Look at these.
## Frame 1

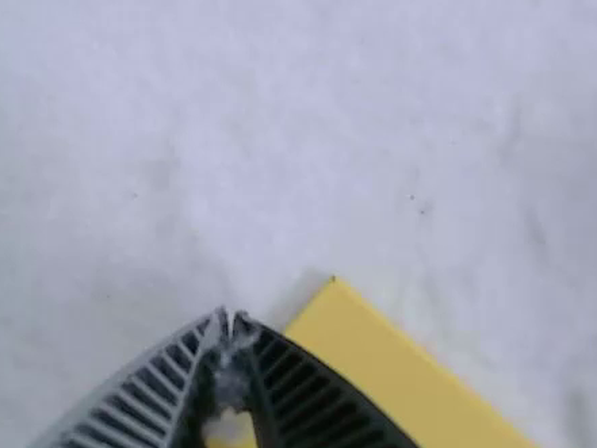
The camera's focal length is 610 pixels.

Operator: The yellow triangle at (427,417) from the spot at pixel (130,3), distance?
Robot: approx 12.7 cm
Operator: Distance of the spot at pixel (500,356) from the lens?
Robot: Looks like 13.9 cm.
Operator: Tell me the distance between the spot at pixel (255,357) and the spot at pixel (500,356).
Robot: roughly 5.9 cm
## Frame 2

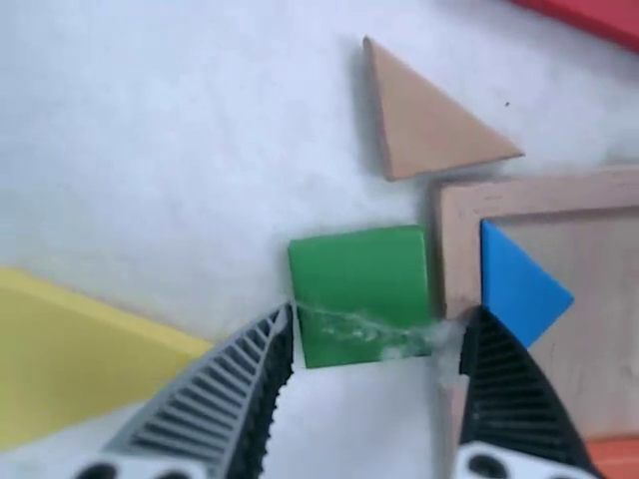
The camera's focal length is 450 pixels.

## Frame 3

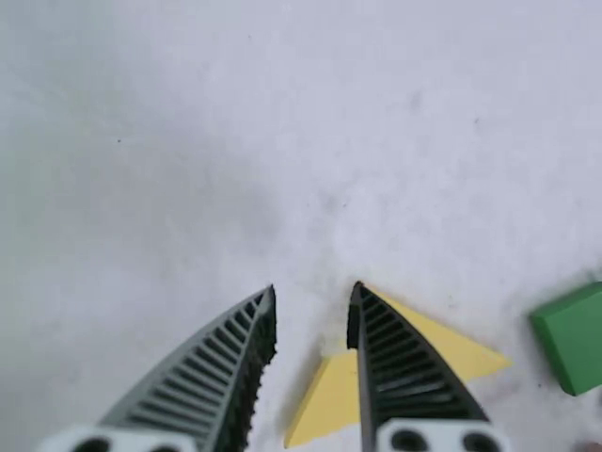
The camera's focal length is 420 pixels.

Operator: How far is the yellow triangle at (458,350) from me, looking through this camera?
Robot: It's roughly 16.8 cm from the lens.
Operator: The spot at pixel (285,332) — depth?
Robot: It's 16.9 cm away.
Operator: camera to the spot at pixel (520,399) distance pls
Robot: That's 17.3 cm.
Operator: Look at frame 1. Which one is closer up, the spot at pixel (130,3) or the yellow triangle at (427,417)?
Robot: The yellow triangle at (427,417), by the look of it.
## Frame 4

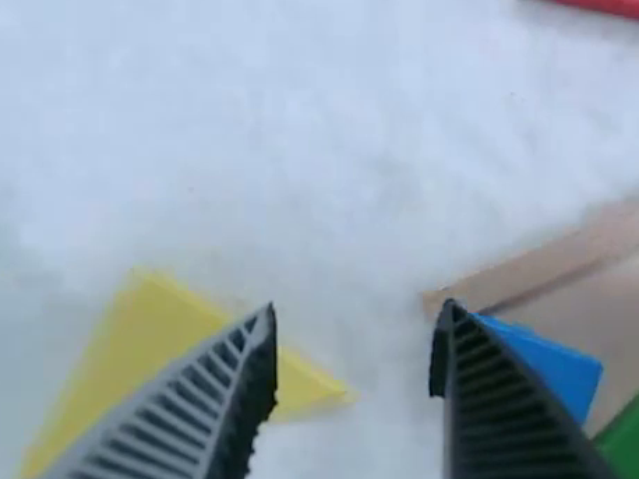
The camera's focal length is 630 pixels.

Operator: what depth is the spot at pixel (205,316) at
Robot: About 17.7 cm.
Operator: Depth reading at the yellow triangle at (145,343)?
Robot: Estimated at 17.9 cm.
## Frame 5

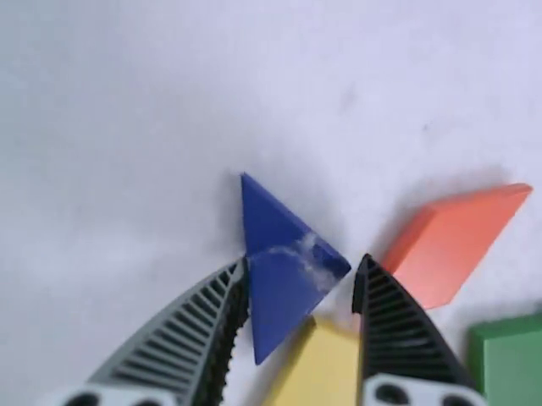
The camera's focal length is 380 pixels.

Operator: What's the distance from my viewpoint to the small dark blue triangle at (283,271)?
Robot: About 11.9 cm from the camera.
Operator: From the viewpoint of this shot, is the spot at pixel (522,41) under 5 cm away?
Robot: No.
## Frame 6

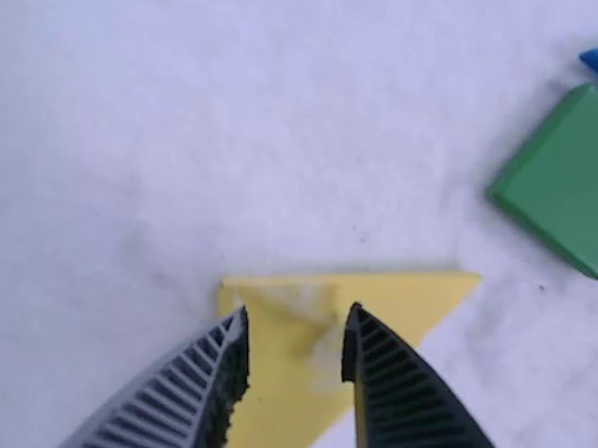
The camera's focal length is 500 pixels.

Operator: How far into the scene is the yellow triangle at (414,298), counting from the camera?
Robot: 13.2 cm or so.
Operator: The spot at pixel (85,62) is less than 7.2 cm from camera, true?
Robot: No.
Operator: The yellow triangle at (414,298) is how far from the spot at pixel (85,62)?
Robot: Best guess: 10.7 cm.
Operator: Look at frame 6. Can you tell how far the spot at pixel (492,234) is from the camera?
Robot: About 13.5 cm from the camera.
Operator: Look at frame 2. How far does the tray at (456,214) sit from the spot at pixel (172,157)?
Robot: 7.5 cm
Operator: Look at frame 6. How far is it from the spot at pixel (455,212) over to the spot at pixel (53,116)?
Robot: My estimate is 11.1 cm.
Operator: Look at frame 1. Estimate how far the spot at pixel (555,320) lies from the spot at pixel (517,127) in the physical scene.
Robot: Just about 4.4 cm.
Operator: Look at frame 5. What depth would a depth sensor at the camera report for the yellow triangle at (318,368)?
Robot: Depth: 13.1 cm.
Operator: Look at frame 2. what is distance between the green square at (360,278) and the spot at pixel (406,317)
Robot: They're about 1.6 cm apart.
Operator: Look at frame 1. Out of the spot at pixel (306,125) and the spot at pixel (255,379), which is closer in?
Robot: Looks like the spot at pixel (255,379).
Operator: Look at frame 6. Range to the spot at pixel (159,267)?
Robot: About 13.9 cm from the camera.
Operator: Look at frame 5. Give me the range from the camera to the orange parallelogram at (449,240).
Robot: It's 12.3 cm away.
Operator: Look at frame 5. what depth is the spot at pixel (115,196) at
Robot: The camera is 12.4 cm from the spot at pixel (115,196).
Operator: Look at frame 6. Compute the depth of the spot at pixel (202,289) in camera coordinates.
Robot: About 13.9 cm.
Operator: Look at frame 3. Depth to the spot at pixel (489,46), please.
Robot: It's about 17.7 cm away.
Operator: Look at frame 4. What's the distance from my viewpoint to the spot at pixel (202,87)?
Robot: About 18.0 cm from the camera.
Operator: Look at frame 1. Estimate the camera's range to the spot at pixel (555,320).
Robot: Estimated at 13.8 cm.
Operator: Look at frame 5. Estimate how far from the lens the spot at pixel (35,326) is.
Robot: It's about 13.2 cm away.
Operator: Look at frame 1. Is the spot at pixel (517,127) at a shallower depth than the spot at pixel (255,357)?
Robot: No.
